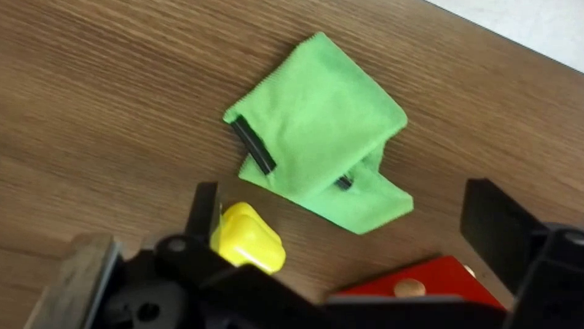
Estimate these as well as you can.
The surface at (7, 8) — depth? A rough figure will do. Write numbers in words.
Thirty centimetres
So how far is the surface at (318, 237) from the surface at (36, 115)? A rough figure will do. Write numbers in words.
Twenty-four centimetres
In terms of distance to the camera, which is greater: the surface at (536, 216) or the surface at (236, 289)?
The surface at (536, 216)
What's the distance to the surface at (85, 284) from the camera position? A rough figure will do. Write numbers in words.
Ten centimetres
How far away from the viewer does the surface at (418, 171) sit? A rough figure will do. Write numbers in words.
Thirty-nine centimetres
What depth does the camera see the surface at (318, 237) at? A rough figure will do. Write numbers in words.
Thirty-nine centimetres
